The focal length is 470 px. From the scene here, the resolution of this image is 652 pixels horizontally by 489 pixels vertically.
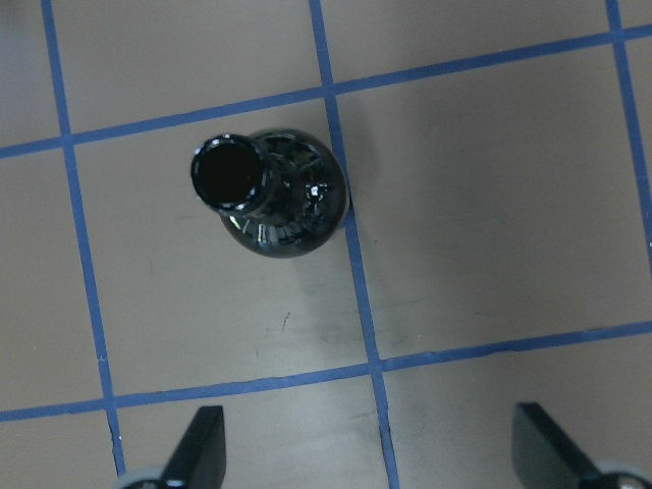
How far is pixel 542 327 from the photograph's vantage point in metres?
0.396

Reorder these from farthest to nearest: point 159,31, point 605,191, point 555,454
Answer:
point 159,31
point 605,191
point 555,454

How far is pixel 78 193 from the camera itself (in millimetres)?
425

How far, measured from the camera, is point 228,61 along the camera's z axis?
0.412 meters

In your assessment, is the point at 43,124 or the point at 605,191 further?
the point at 43,124

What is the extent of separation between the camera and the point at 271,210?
0.186 meters

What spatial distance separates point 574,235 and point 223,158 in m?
0.335

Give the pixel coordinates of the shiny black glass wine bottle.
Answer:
[290,209]

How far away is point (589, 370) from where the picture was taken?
1.291ft

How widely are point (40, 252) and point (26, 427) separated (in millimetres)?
163

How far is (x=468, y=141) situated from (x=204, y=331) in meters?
0.282

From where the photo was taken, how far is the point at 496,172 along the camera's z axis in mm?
396

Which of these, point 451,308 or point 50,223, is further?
point 50,223

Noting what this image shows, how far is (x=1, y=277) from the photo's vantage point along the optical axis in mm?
432

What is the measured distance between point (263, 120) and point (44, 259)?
0.777ft

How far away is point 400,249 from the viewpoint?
404 millimetres

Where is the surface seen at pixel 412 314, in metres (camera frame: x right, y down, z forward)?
(0.070, 0.060, 0.404)

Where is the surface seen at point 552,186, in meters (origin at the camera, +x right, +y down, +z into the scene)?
(0.185, -0.047, 0.393)
